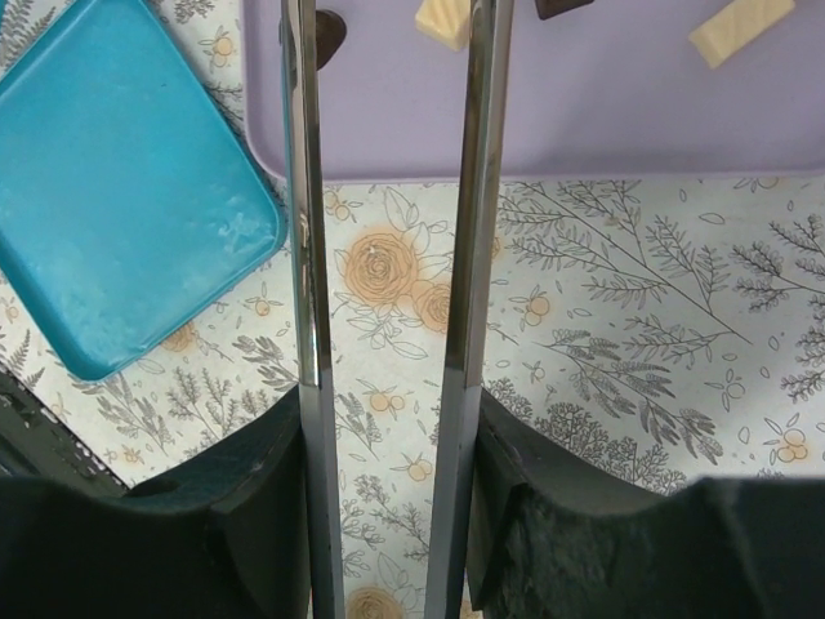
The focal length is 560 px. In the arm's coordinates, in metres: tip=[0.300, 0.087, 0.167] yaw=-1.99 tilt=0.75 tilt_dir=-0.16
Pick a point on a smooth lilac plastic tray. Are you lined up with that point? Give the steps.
Smooth lilac plastic tray: pixel (625, 110)
Spot straight below the gripper: (461, 305)
Error right in the picture ~ 0.078 m
Error up in the picture ~ 0.097 m
Picture right, in the arm's axes = (cos(yaw), sin(yaw)) = (cos(-1.99), sin(-1.99)) = (-0.407, -0.913)
Picture up, in the arm's axes = (-sin(yaw), cos(yaw)) = (0.913, -0.407)
Move = error right * picture right + error up * picture up = 0.078 * (-0.407, -0.913) + 0.097 * (0.913, -0.407) = (0.057, -0.111) m
New position = tip + move = (0.300, 0.087) + (0.057, -0.111) = (0.357, -0.024) m
Length of the move = sqrt(0.057**2 + (-0.111)**2) = 0.125 m
Lined up (within 0.02 m)? 0.125 >= 0.02, so no
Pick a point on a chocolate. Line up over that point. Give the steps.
Chocolate: pixel (333, 45)
Spot straight below the gripper: (461, 305)
Error right in the picture ~ -0.067 m
Error up in the picture ~ 0.136 m
Picture right, in the arm's axes = (cos(yaw), sin(yaw)) = (cos(-1.99), sin(-1.99)) = (-0.407, -0.913)
Picture up, in the arm's axes = (-sin(yaw), cos(yaw)) = (0.913, -0.407)
Move = error right * picture right + error up * picture up = -0.067 * (-0.407, -0.913) + 0.136 * (0.913, -0.407) = (0.151, 0.006) m
New position = tip + move = (0.300, 0.087) + (0.151, 0.006) = (0.451, 0.093) m
Length of the move = sqrt(0.151**2 + 0.006**2) = 0.151 m
Lined up already (within 0.02 m)? 0.151 >= 0.02, so no
